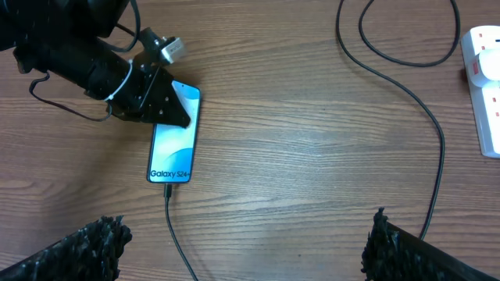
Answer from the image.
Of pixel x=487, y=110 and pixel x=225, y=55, pixel x=225, y=55 is lower.
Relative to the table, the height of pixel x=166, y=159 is 37 millimeters.
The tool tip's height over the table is 311 millimeters.
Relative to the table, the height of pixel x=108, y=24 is 184 millimeters.
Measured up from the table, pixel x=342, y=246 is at 0 millimeters.
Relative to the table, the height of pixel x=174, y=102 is 87 millimeters.
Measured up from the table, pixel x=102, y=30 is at 183 millimeters.
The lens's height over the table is 410 millimeters.
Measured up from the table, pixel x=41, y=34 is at 238 millimeters.
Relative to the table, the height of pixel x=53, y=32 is 231 millimeters.
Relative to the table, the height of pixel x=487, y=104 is 25 millimeters.
